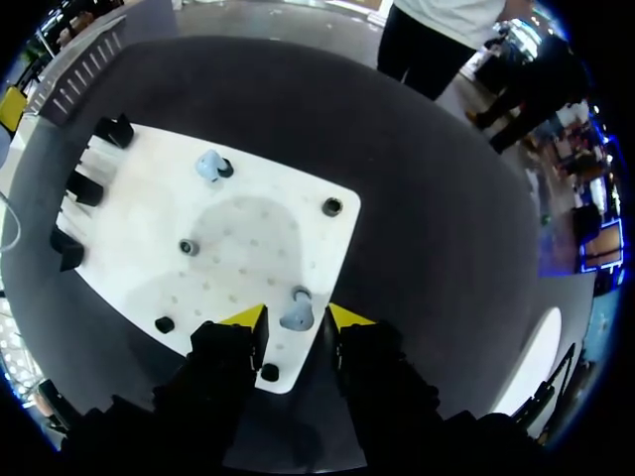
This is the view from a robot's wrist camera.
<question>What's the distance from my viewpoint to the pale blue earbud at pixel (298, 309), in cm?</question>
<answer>around 10.3 cm</answer>
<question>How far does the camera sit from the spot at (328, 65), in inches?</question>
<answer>around 7.0 in</answer>
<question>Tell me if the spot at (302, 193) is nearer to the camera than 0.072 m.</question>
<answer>no</answer>
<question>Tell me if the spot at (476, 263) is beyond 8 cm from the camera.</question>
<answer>yes</answer>
